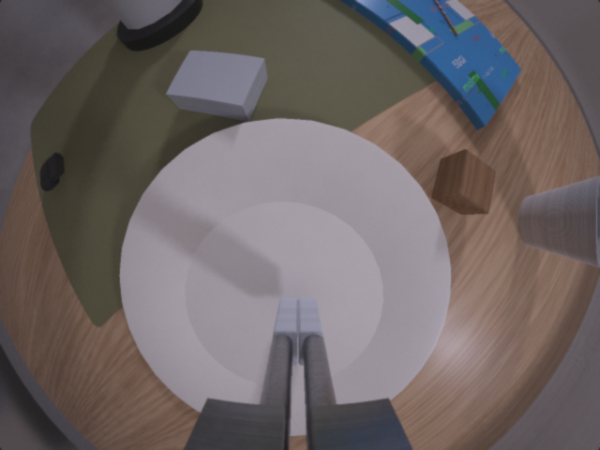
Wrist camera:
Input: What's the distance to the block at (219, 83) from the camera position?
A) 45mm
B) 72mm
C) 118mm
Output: C) 118mm
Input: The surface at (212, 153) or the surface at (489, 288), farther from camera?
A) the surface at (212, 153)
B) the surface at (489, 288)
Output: B) the surface at (489, 288)
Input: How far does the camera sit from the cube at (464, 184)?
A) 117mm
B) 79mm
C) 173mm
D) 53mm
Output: A) 117mm
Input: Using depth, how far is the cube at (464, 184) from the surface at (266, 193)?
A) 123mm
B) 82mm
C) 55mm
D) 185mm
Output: A) 123mm
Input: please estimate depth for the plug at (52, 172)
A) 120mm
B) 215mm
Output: A) 120mm
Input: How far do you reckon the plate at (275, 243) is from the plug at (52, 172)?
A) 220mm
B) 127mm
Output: A) 220mm
